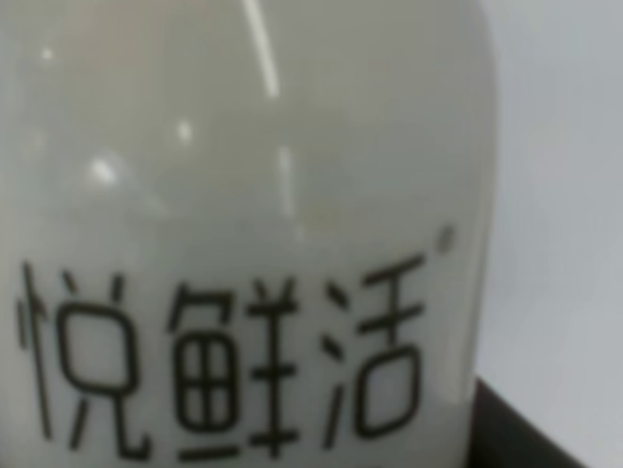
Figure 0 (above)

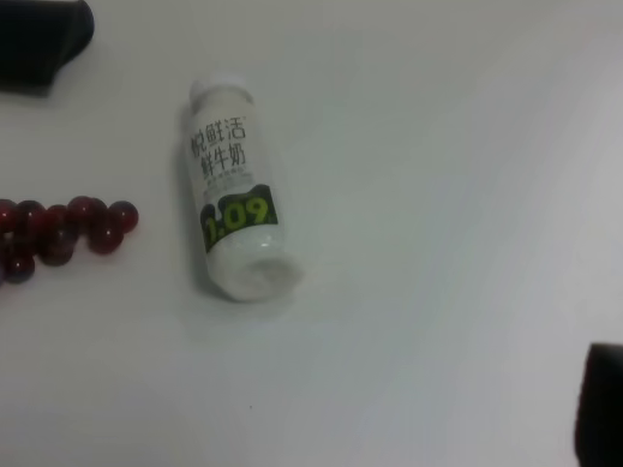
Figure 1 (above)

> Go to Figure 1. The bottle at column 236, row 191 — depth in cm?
The bottle at column 236, row 191 sits about 39.4 cm away.
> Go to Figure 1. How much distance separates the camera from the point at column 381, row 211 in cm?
Approximately 44.8 cm.
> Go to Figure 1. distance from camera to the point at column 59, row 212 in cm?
Depth: 41.5 cm.
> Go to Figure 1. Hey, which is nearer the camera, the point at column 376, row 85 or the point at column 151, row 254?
It's the point at column 151, row 254.
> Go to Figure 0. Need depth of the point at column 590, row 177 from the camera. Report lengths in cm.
The point at column 590, row 177 sits about 39.1 cm away.
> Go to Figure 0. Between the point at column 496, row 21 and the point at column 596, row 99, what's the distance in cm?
6.1 cm or so.
